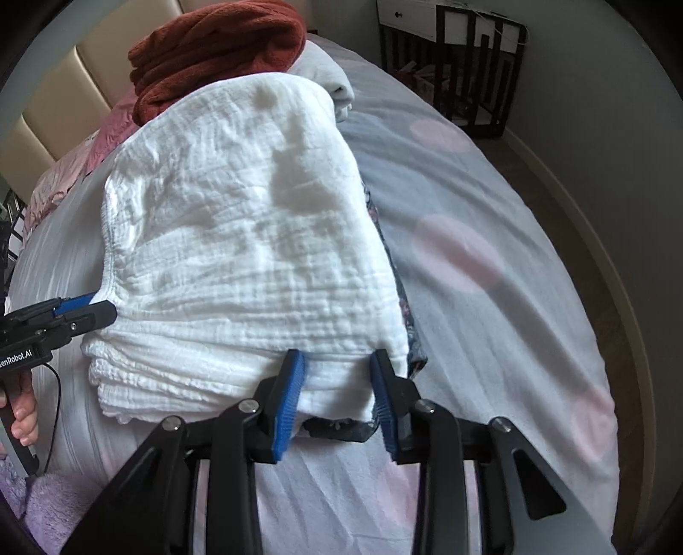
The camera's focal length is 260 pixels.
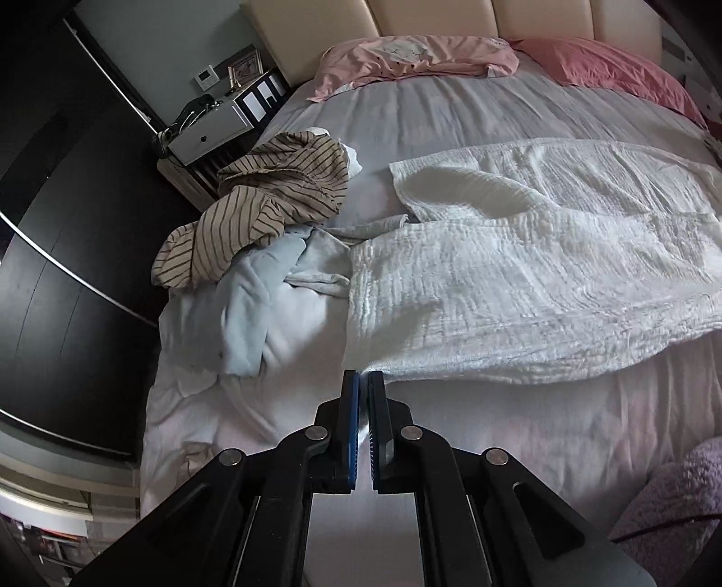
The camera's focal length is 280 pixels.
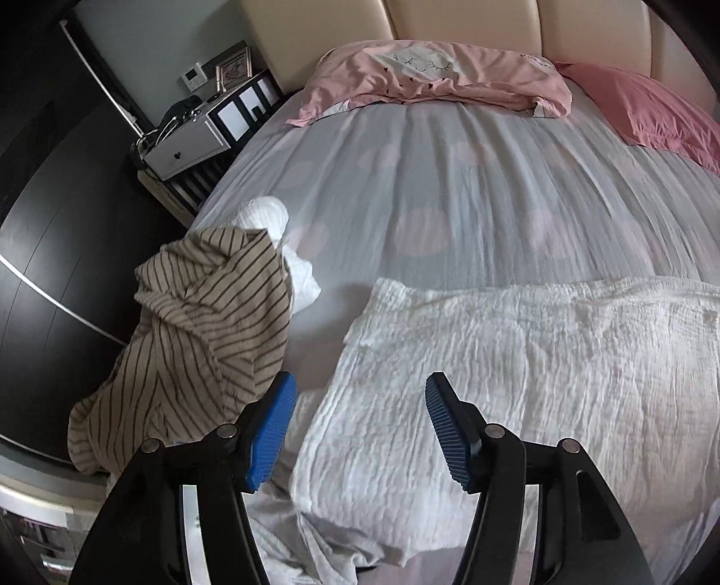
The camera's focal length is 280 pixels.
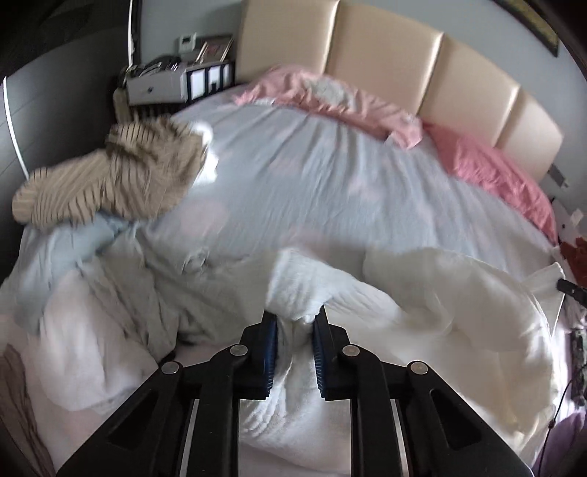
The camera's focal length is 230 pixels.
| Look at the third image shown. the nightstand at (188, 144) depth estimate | 675 mm. |
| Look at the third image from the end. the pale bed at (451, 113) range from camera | 447 mm. |
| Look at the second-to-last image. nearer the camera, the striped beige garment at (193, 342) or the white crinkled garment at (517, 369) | The white crinkled garment. |
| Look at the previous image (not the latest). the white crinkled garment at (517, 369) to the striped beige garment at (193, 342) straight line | 274 mm. |
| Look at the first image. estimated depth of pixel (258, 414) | 74 mm. |
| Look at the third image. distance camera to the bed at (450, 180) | 324 mm. |
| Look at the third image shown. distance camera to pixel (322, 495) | 161 mm. |
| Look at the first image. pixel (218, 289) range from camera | 121 mm. |
